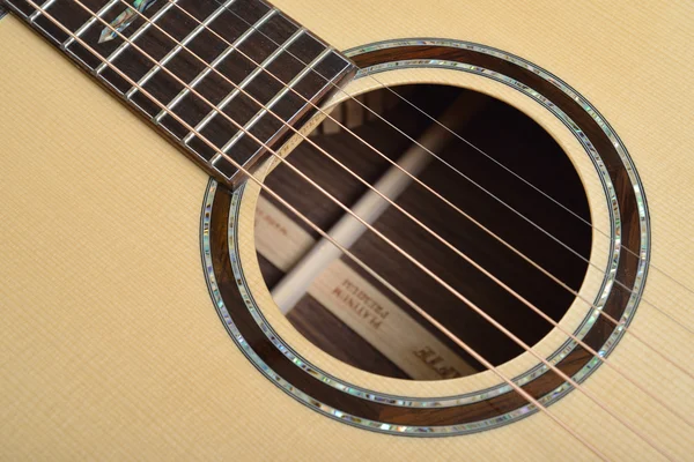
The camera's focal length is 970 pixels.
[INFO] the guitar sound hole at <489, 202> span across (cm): 10.2
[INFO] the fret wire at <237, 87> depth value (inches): 10.6
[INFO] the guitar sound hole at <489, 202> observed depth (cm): 34.4
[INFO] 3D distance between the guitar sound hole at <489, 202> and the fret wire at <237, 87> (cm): 11.3
